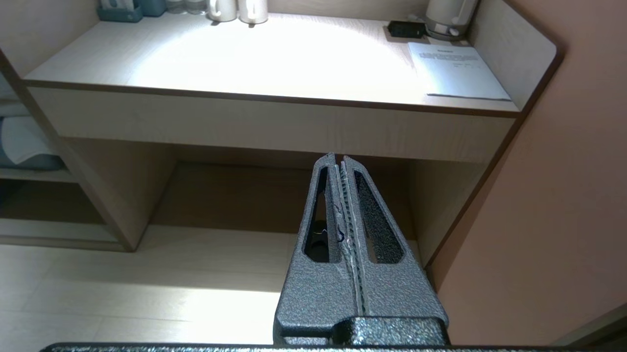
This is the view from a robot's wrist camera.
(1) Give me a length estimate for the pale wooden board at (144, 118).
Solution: Around 112.1 centimeters
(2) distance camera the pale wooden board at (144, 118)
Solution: Around 77.1 centimeters
